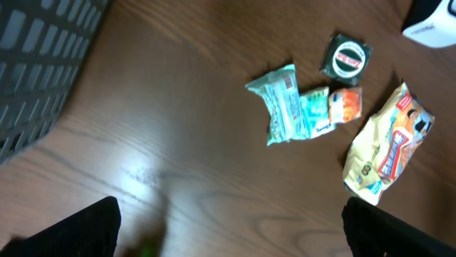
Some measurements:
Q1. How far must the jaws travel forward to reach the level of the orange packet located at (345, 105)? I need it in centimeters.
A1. 26.3 centimeters in the pointing direction.

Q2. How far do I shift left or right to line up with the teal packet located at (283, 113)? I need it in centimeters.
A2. My estimate is 8.4 centimeters to the right.

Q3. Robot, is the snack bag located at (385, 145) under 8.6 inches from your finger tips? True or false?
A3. false

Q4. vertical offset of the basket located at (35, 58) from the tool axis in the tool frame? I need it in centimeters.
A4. In the gripper frame, the vertical correction needed to align with the basket located at (35, 58) is 3.9 centimeters up.

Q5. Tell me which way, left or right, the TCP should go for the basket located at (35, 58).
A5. Hmm, left.

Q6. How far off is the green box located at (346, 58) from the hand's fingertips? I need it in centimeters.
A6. approx 36.1 centimeters

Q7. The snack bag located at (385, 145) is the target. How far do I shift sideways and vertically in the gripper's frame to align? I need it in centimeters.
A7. The in-plane displacement from the gripper axis to the snack bag located at (385, 145) amounts to 26.9 centimeters to the right and 12.7 centimeters down.

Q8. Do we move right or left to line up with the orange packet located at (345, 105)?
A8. Looks like right.

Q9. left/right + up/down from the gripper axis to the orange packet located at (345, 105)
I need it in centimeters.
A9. Shift 17.8 centimeters to the right and 5.1 centimeters down.

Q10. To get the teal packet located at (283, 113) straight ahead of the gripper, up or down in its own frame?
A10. To aim directly at the teal packet located at (283, 113), the end effector must shift, in its own frame, down.

